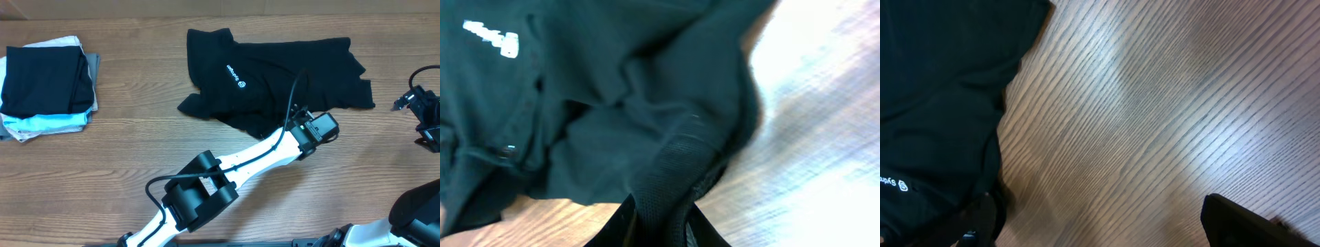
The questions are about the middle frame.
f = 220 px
what's the side-to-side gap from the fingers to the black fabric @ (645, 103) left 0.9 centimetres
Along the tool's pointing axis, how far past the tip is the black fabric @ (645, 103)? 5.8 centimetres
